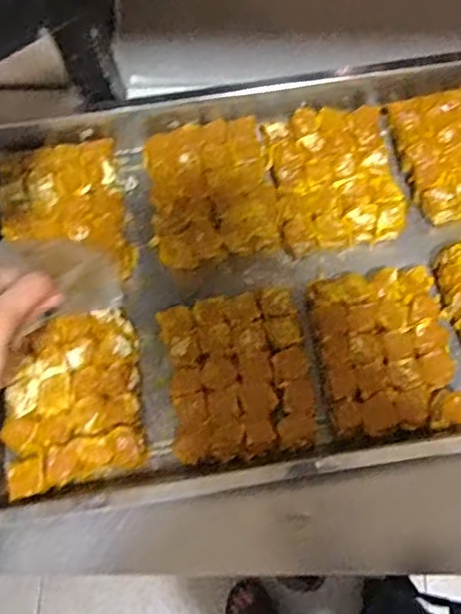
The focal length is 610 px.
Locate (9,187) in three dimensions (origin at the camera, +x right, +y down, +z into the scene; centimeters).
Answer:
(-21.1, -11.5, 60.5)

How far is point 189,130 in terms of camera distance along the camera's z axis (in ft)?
1.99

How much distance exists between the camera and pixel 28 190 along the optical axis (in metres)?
0.60

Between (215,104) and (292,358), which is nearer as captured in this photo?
(292,358)

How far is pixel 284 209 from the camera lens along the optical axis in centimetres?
57.8

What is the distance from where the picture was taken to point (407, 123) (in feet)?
1.94

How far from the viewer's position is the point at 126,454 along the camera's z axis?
49.9cm

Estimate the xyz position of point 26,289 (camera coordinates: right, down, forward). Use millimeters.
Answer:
(-119, -11, 367)

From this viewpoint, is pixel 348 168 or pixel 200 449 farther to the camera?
pixel 348 168

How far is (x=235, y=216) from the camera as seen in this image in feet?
1.89

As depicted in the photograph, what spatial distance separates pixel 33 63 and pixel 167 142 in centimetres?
17.9

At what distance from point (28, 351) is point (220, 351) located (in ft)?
0.55

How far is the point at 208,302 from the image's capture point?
551 millimetres

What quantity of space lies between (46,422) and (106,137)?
11.60 inches

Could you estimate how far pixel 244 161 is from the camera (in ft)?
1.94

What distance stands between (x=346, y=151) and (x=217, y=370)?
0.25 metres

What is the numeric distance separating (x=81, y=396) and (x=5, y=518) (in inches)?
4.34

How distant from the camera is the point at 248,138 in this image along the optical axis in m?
0.60

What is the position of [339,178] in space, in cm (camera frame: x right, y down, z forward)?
(10.5, -12.4, 57.9)

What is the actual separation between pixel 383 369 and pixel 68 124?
1.295ft
